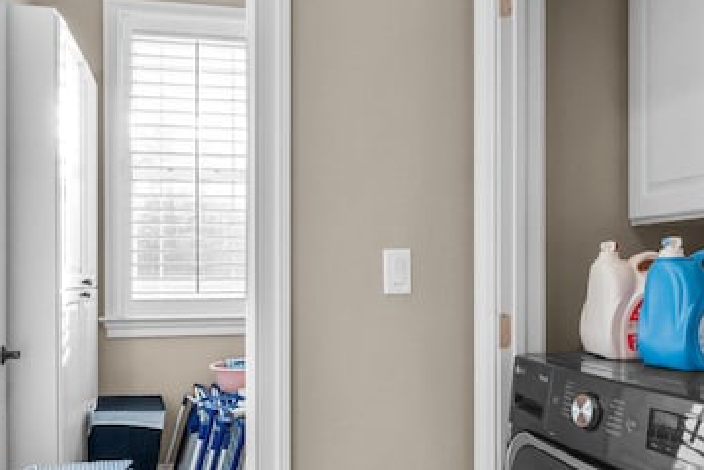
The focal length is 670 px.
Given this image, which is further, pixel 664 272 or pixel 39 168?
pixel 39 168

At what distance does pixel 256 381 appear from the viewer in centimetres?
157

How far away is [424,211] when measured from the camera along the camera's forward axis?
1.72 meters

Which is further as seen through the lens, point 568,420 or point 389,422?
point 389,422

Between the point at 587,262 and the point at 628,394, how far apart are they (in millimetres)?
706

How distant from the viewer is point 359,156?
5.54ft

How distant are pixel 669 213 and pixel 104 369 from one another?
276cm

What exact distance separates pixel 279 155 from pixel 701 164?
987mm

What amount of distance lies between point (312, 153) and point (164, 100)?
219cm

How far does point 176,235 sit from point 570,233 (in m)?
2.30

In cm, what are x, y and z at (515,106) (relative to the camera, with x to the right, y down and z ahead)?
(40, -31, 170)

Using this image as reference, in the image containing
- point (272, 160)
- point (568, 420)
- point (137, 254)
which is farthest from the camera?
point (137, 254)

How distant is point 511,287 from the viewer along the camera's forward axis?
1676mm

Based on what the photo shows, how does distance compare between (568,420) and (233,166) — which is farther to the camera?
(233,166)

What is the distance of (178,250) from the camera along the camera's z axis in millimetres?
3555

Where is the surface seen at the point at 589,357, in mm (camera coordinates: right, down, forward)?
(559, 292, 1593)

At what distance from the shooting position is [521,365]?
5.17 feet

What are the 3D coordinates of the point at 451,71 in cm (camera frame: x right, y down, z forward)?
(25, -41, 177)

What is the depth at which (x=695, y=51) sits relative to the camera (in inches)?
65.6

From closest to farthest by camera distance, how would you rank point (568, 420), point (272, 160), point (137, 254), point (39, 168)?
point (568, 420) → point (272, 160) → point (39, 168) → point (137, 254)

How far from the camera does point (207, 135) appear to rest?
3643 millimetres

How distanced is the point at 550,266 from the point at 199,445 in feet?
6.04

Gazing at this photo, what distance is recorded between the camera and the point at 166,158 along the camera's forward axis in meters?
3.57
